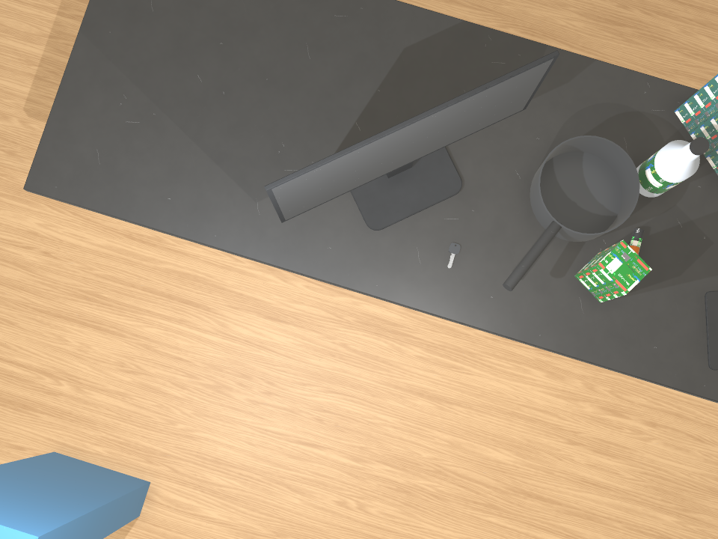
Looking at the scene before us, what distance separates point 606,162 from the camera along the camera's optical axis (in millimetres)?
2038

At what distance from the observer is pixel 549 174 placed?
2.043 m

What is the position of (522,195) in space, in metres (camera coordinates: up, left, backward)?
(0.154, -0.341, -2.042)

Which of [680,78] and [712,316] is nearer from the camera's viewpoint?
[712,316]

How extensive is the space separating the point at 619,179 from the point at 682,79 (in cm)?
95.7

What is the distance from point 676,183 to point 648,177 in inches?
2.73

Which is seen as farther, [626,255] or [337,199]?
[337,199]

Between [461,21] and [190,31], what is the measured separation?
57.9cm

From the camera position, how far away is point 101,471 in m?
2.612

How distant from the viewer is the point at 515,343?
8.991 ft

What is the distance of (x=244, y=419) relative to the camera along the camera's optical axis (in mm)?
2716

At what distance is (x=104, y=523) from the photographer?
2260 millimetres

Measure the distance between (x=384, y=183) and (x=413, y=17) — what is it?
14.41 inches

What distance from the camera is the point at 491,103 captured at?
1742 mm

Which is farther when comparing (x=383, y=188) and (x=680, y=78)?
(x=680, y=78)

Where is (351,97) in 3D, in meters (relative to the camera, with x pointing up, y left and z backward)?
(0.363, 0.015, -2.065)

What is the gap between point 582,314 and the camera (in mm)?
2014

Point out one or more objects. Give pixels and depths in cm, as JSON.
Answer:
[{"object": "pot", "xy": [580, 195], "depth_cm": 203.8}, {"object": "box", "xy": [613, 272], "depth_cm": 182.6}]
